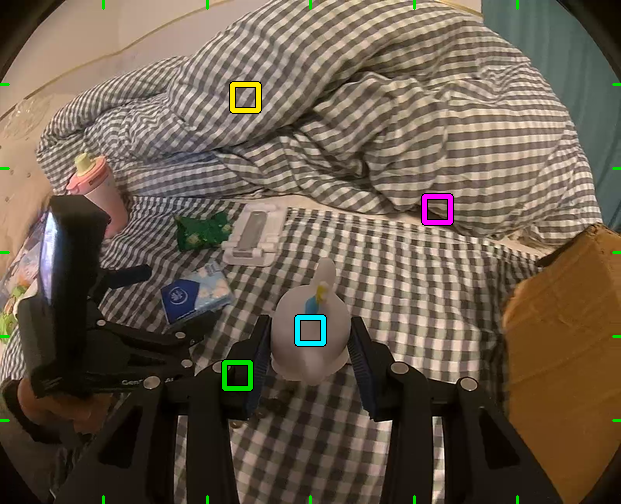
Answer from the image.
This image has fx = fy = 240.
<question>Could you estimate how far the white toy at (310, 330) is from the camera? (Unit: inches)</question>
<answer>About 4 inches.</answer>
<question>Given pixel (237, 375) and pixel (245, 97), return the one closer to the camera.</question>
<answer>Pixel (237, 375).</answer>
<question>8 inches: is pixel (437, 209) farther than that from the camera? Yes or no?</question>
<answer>Yes.</answer>
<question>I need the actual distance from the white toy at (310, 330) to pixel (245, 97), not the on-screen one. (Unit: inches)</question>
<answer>About 11 inches.</answer>
